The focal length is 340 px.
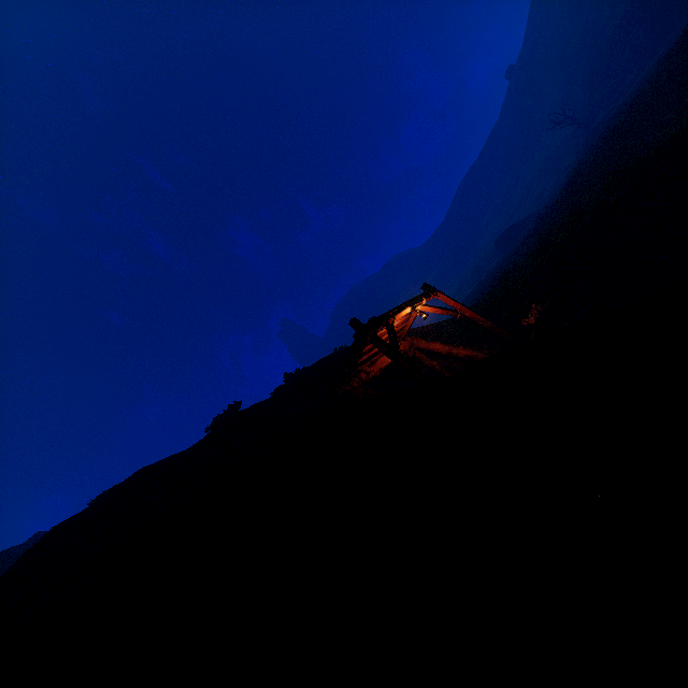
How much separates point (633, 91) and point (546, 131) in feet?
135

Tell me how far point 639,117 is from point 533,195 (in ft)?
148

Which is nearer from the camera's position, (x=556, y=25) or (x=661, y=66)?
(x=661, y=66)

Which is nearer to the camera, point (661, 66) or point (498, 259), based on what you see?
point (661, 66)

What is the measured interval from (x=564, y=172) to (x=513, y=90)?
45.7 m

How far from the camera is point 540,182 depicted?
60.5 m

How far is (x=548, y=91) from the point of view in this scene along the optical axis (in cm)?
6359

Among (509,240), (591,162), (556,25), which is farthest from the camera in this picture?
(556,25)

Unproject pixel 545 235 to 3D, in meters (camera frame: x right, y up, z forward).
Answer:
(11.78, 6.32, 20.11)

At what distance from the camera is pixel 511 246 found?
4953 centimetres

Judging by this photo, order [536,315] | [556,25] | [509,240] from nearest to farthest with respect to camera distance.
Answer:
[536,315] → [509,240] → [556,25]

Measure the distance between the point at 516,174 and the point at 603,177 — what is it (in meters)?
71.3

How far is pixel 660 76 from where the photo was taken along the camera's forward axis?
21.9m

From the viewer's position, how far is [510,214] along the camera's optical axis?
7038cm

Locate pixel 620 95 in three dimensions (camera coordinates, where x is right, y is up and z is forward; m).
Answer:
(33.19, 29.84, 41.25)

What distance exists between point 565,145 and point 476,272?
2359cm

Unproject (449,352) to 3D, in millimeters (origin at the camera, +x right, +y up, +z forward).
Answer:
(3994, -304, 12977)

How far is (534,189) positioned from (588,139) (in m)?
19.7

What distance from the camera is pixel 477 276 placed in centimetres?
6194

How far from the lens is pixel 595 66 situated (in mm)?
48062

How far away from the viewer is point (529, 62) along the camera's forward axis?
69.6 metres

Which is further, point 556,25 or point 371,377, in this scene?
point 556,25

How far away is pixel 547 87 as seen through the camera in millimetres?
63781
